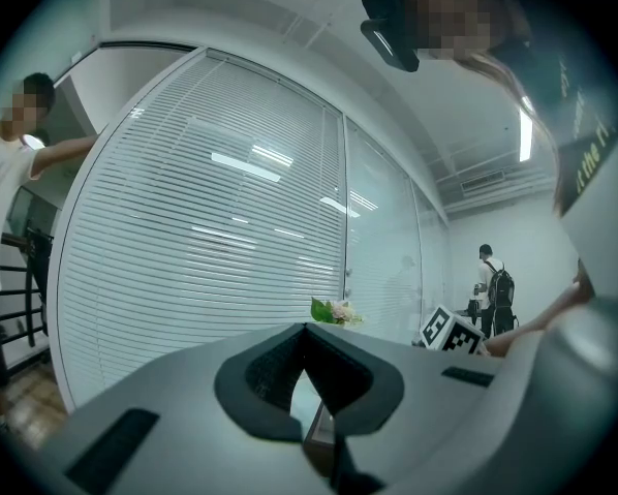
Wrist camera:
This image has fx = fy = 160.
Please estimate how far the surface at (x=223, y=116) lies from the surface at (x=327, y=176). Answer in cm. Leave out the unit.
57.5
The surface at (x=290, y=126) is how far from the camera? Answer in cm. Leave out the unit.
71.1
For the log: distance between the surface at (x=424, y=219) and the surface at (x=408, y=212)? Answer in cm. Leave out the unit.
51.4
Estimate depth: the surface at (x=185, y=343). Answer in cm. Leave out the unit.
34.3
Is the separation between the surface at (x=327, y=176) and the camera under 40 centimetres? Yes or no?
no
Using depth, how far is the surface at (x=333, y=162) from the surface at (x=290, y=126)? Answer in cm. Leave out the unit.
30.9
